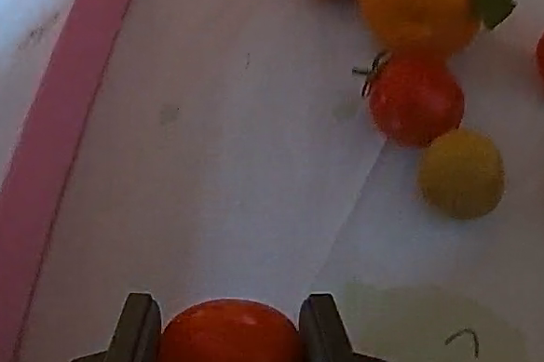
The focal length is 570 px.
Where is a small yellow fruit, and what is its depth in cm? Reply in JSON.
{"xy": [460, 177], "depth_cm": 14.0}
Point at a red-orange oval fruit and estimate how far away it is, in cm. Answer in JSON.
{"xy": [227, 358], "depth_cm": 9.9}
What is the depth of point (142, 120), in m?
0.199
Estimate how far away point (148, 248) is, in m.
0.175
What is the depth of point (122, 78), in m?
0.210
